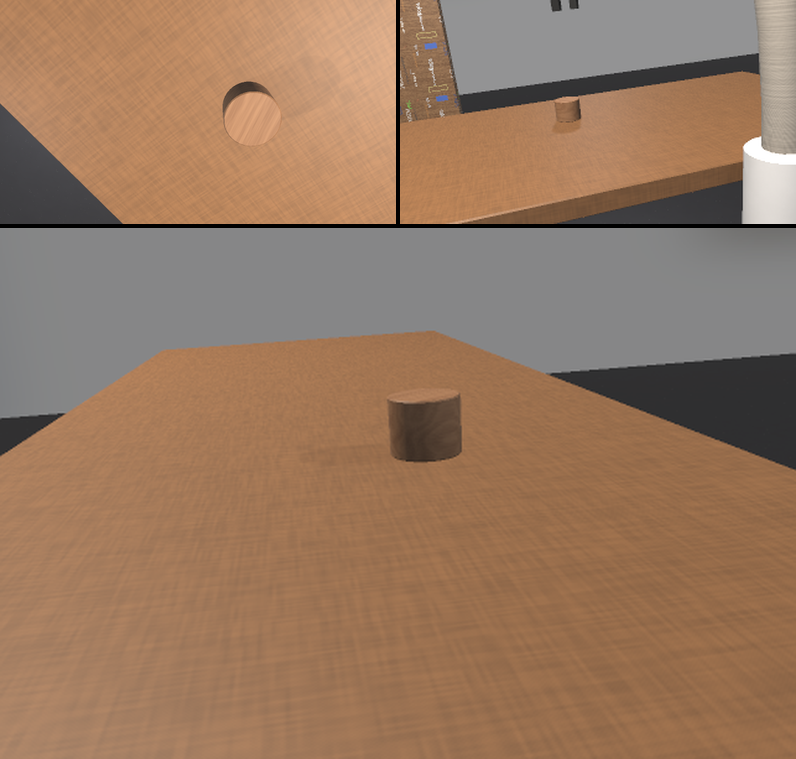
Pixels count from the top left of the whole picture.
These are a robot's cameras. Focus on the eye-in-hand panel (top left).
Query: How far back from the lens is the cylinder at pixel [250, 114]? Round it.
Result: 24 cm
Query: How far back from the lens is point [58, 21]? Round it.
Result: 27 cm
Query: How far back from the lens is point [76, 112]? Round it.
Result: 30 cm
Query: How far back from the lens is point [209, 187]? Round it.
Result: 31 cm
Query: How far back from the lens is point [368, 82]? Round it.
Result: 27 cm
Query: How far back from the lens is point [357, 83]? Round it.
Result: 27 cm
